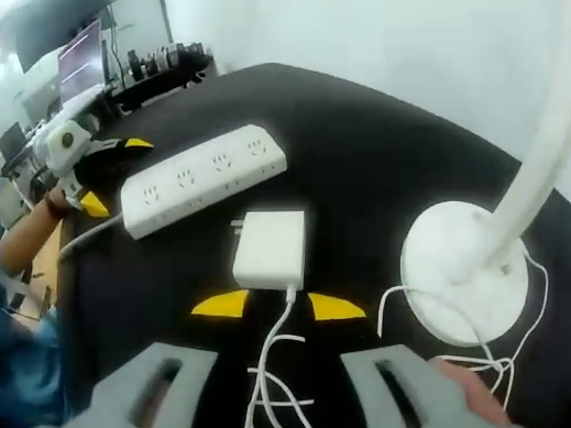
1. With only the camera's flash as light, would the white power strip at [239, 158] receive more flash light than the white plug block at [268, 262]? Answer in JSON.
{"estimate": "no"}
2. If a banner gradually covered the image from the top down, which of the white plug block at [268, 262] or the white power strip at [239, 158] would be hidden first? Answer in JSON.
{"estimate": "the white power strip"}
